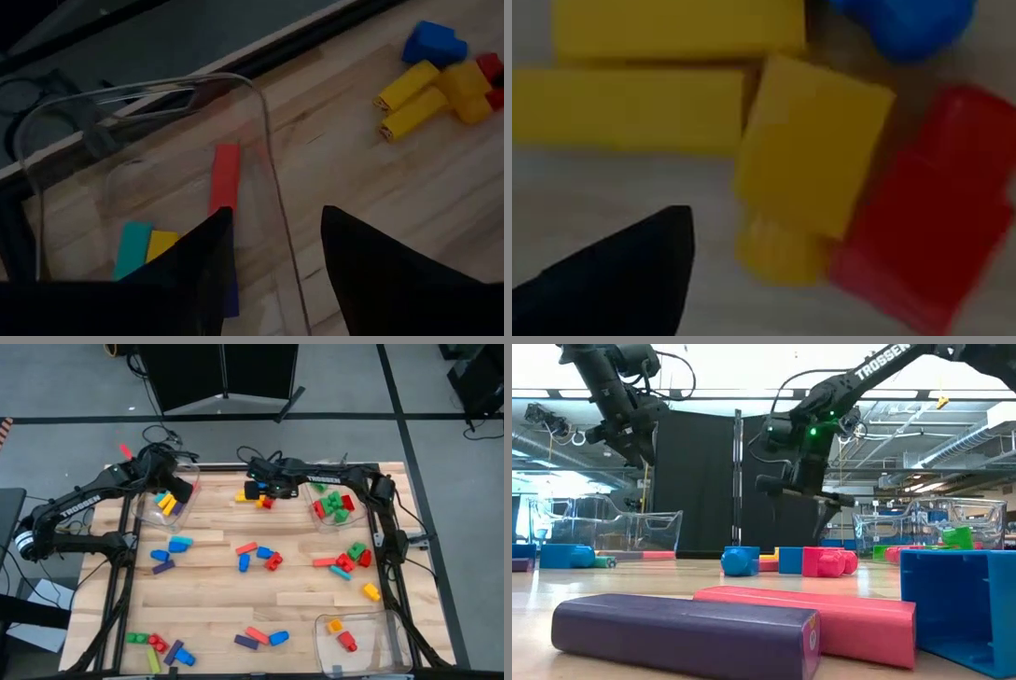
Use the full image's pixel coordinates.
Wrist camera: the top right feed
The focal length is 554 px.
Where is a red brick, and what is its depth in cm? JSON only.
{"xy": [933, 207], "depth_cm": 12.8}
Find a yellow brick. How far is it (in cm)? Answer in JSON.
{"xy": [808, 156], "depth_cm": 13.3}
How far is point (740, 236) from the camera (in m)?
0.146
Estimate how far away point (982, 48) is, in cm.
15.3
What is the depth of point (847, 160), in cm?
13.1
